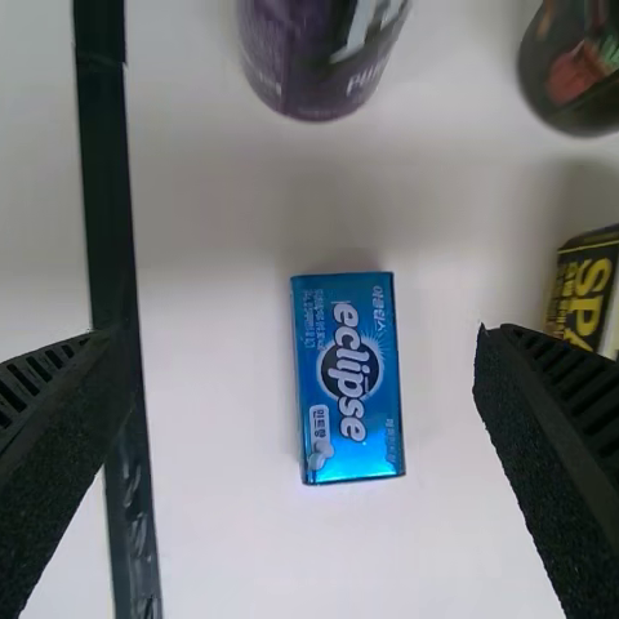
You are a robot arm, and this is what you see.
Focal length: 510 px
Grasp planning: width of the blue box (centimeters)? approx. 3.7 centimetres
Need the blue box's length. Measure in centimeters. approx. 7.4 centimetres
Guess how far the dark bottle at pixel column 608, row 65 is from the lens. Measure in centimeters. approx. 16.2 centimetres
